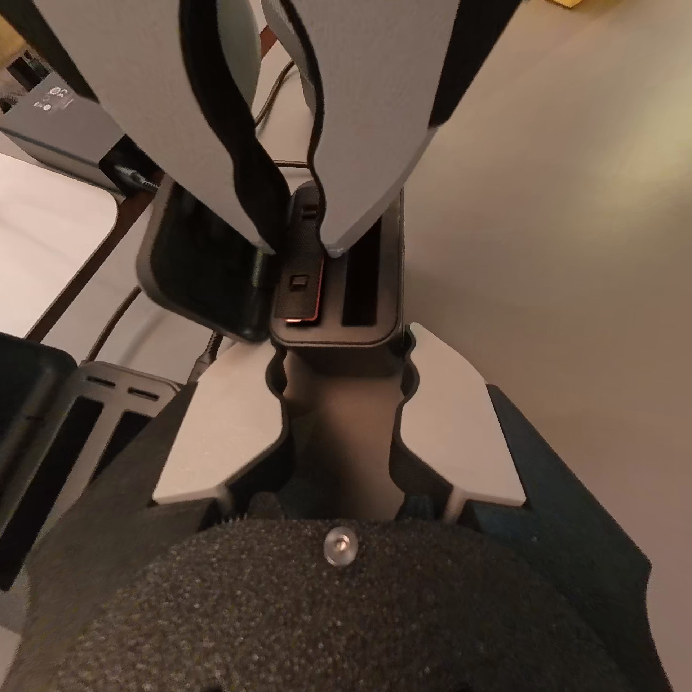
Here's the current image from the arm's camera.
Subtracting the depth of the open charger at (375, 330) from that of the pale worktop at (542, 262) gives 2 inches.
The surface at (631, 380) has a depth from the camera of 5 inches.
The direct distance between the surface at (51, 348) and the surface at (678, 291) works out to 11 inches.
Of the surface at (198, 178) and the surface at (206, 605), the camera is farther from the surface at (198, 178).
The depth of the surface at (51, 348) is 4 inches.
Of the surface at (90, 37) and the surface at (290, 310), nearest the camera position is the surface at (90, 37).
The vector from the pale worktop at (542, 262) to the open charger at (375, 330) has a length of 5 inches.
